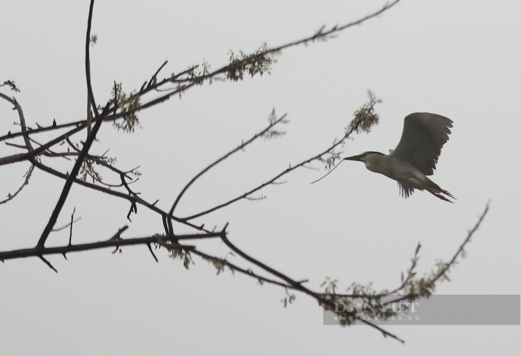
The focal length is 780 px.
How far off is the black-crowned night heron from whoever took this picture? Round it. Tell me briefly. About 13 feet.
